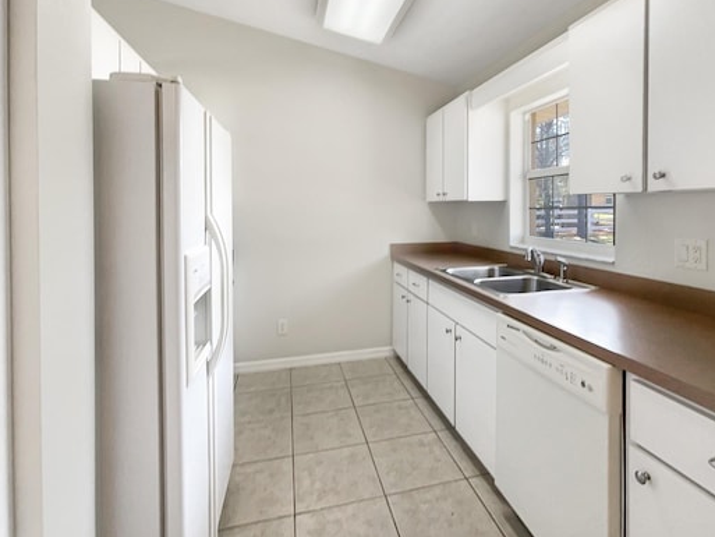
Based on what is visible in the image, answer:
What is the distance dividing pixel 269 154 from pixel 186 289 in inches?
89.7

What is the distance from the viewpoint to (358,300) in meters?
3.40

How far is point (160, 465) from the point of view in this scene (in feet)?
3.50

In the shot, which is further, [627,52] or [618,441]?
[627,52]

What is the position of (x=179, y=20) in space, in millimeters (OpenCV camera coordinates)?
(-1317, -1853, 2946)

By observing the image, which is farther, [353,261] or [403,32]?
[353,261]

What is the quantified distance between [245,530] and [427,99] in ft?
10.8

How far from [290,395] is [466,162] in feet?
6.81

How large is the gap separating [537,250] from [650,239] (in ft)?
2.29

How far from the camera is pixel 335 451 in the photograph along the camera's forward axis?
7.00 ft

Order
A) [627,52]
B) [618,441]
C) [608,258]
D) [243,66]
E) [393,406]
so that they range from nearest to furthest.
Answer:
[618,441], [627,52], [608,258], [393,406], [243,66]

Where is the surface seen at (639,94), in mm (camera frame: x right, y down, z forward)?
(985, -609, 1267)

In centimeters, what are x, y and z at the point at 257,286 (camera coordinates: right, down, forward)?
(-80, 14, 320)

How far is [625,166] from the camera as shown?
4.41 feet

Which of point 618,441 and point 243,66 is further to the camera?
point 243,66

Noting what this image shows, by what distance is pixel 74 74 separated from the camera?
89cm

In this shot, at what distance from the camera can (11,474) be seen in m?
0.76

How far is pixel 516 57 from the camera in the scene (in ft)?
8.32

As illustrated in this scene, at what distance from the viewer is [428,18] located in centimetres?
239

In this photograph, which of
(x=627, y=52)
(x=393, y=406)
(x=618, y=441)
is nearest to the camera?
(x=618, y=441)

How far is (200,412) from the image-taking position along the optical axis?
1.25 m

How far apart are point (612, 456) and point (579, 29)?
5.23 ft

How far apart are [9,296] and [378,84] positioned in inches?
123
